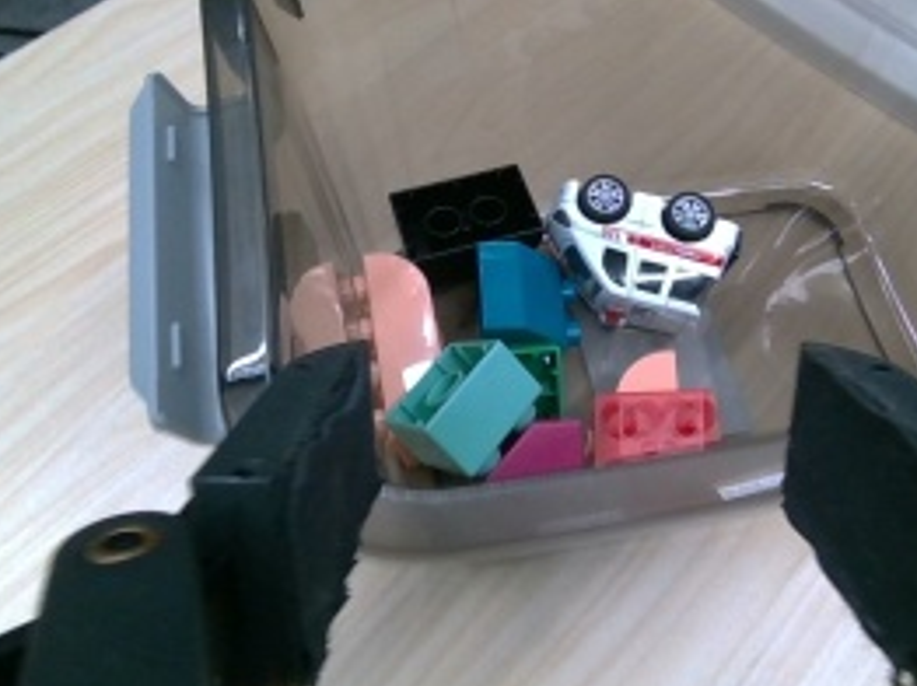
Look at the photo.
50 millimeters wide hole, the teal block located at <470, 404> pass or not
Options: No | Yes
Yes
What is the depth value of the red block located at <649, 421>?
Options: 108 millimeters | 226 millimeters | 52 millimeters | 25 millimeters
226 millimeters
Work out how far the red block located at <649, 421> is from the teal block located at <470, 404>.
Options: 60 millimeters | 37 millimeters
60 millimeters
